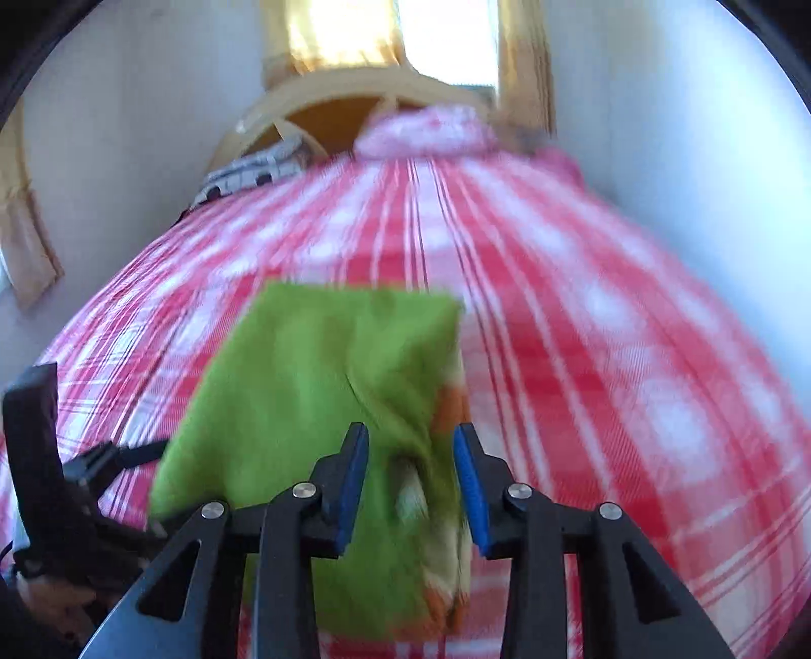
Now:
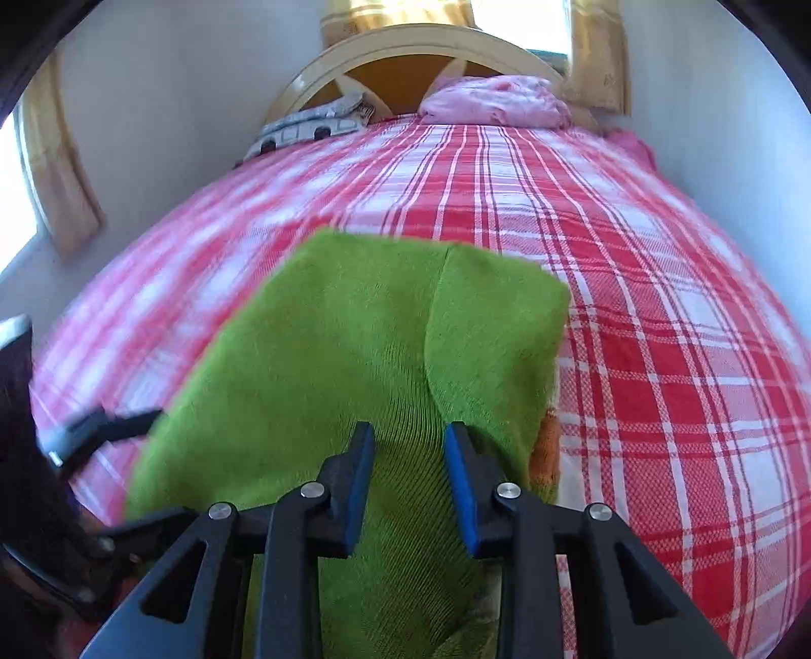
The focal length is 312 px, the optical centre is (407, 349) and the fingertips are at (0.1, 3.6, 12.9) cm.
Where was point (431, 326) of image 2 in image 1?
[371, 359]
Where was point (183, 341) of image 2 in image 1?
[168, 383]
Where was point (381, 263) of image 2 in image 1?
[331, 307]
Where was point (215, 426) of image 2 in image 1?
[216, 448]
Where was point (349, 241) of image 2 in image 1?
[301, 289]
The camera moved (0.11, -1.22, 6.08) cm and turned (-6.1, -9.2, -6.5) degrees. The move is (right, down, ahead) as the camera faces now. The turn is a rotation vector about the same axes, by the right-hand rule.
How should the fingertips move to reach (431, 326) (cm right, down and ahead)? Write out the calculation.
Same point in image 1: (371, 359)
Lens distortion: small
Without the rotation = (371, 359) rotated by (6.1, 9.2, 6.5) degrees = (422, 324)
Shift in x = 422 - 431 = -9 px, too small to triangulate
Depth ≈ 15.4 cm
Right of the camera = (x - centre x) × depth / focal length = (431 - 407) × 15.4 / 312 = 1.2 cm
Down from the camera = (y - centre y) × depth / focal length = (326 - 349) × 15.4 / 312 = -1.1 cm
From the fingertips = (right, down, depth) - fingertips = (1.2, -1.1, 15.4) - (0.1, 3.6, 12.9) = (1.1, -4.7, 2.5) cm
Between the fingers? no
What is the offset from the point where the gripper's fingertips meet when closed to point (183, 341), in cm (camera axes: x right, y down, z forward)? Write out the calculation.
Same point in image 1: (168, 383)
Lens distortion: too large to triangulate
Depth ≈ 24.9 cm
Right of the camera ≈ -22.1 cm
Down from the camera ≈ -0.8 cm
From the fingertips = (right, down, depth) - fingertips = (-22.1, -0.8, 24.9) - (0.1, 3.6, 12.9) = (-22.2, -4.4, 12.0) cm
Between the fingers? no
